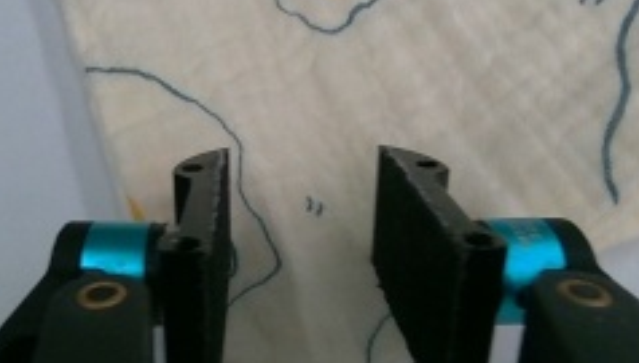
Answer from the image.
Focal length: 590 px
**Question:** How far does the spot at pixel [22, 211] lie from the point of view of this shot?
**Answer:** 11.7 cm.

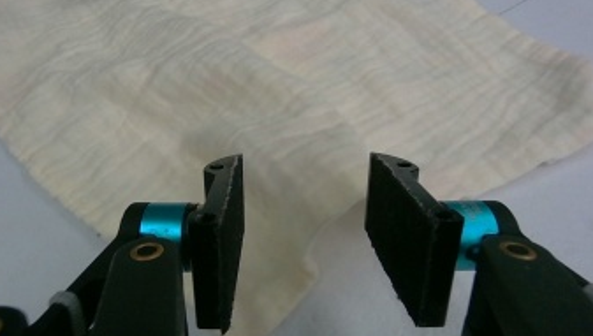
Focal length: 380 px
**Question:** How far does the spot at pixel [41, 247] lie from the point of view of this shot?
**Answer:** 14.9 cm.

